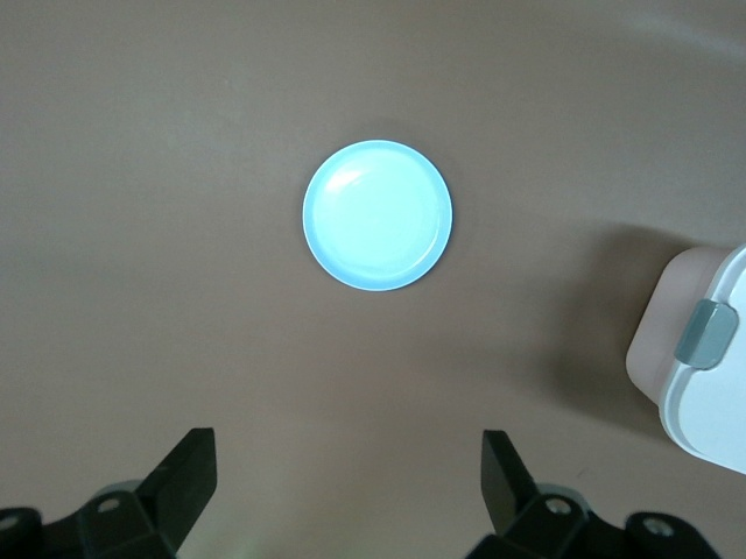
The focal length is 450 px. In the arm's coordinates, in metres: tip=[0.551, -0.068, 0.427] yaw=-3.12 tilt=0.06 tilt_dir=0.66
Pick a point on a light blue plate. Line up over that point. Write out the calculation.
Light blue plate: at (377, 204)
Where the gripper would land: (385, 290)
Offset right in the image ≈ -0.008 m
Offset up in the image ≈ 0.111 m
Image right, in the arm's axes = (cos(yaw), sin(yaw)) = (cos(-3.12), sin(-3.12)) = (-1.000, -0.022)
Image up, in the arm's axes = (-sin(yaw), cos(yaw)) = (0.022, -1.000)
Move = offset right * image right + offset up * image up = -0.008 * (-1.000, -0.022) + 0.111 * (0.022, -1.000) = (0.010, -0.111) m
Target = tip + move = (0.551, -0.068) + (0.010, -0.111) = (0.561, -0.179) m
Length of the move = sqrt(0.010^2 + (-0.111)^2) = 0.111 m
Lined up already (within 0.02 m)? 0.111 >= 0.02, so no
